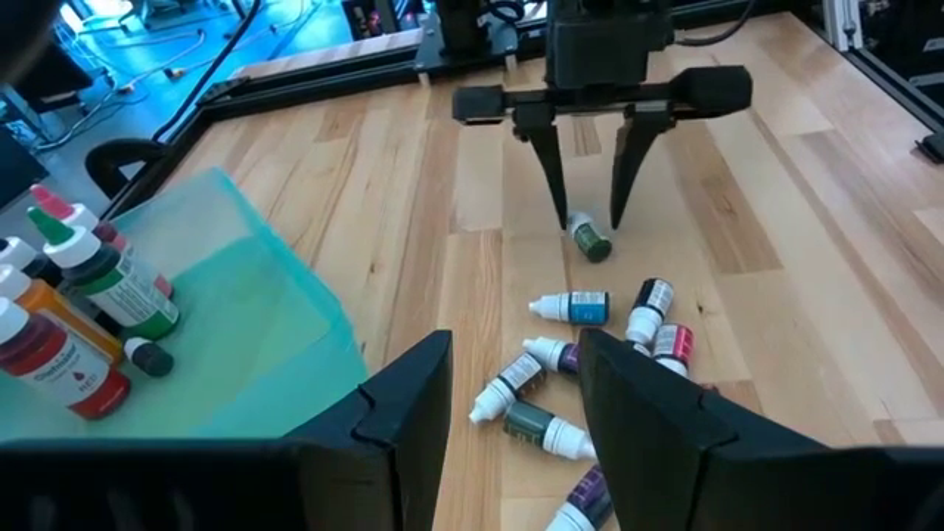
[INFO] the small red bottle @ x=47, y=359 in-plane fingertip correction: Left by 10.6 inches, then down by 3.7 inches.
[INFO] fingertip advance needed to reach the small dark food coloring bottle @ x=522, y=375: 5.0 inches.
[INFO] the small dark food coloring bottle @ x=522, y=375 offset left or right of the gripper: Right by 0.6 inches.
